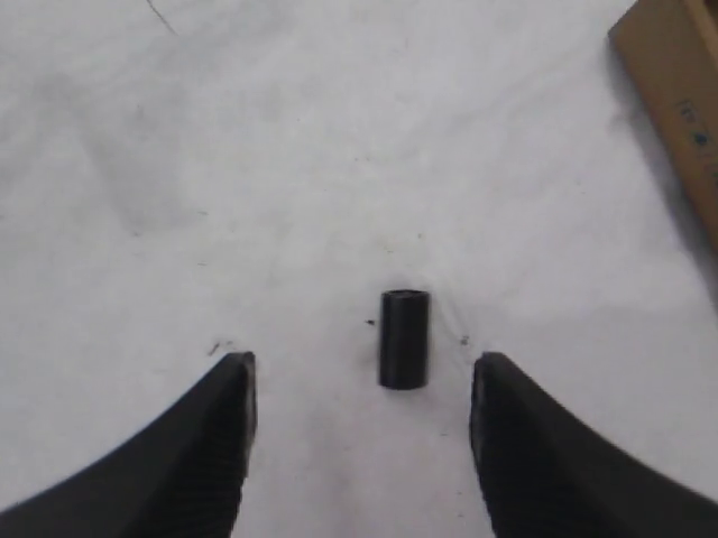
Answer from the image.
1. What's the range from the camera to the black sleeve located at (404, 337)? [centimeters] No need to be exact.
20 centimeters
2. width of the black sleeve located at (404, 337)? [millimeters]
19 millimeters
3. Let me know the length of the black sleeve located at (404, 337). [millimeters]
36 millimeters
